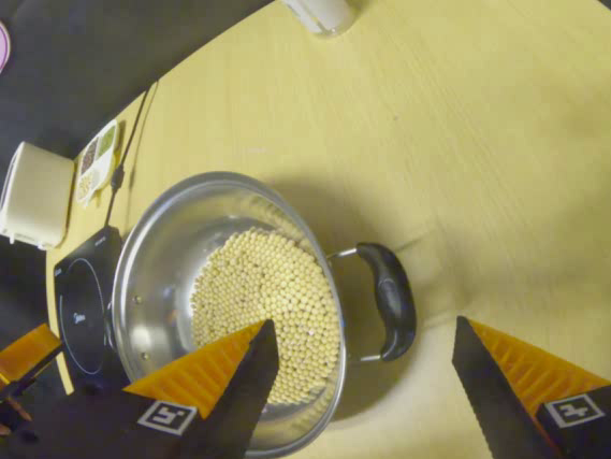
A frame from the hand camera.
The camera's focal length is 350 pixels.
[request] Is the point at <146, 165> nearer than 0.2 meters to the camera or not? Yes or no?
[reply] No.
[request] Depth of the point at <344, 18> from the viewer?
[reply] Close to 32 centimeters.
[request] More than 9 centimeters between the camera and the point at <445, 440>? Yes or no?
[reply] Yes.
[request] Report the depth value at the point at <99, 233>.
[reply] It's roughly 43 centimeters from the lens.
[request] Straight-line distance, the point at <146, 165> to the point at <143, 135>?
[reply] That's roughly 8 centimeters.
